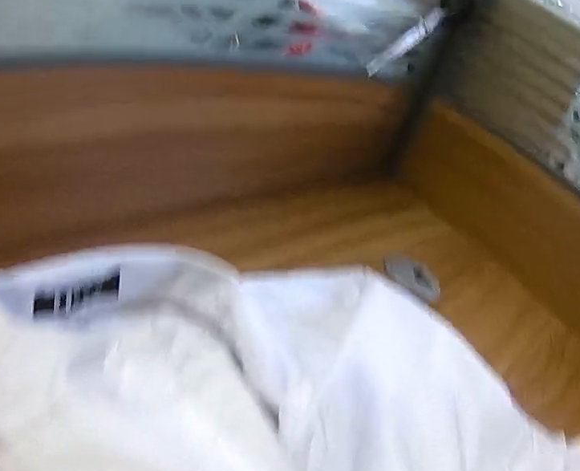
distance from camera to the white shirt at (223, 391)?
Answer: 28.2 cm.
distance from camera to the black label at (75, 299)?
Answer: 34.3 cm.
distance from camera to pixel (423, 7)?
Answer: 63.5 cm.
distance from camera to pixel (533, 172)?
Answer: 66.4 cm.
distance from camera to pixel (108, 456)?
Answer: 24.4 cm.
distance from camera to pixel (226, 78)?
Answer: 48.3 cm.
